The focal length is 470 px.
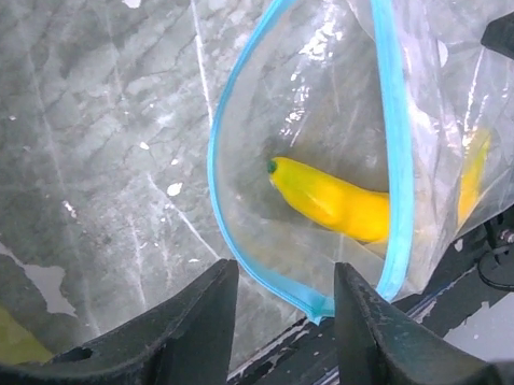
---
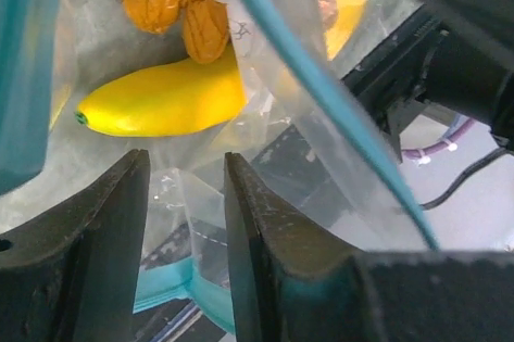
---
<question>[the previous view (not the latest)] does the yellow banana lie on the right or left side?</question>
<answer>right</answer>
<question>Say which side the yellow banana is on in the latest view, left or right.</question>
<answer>left</answer>
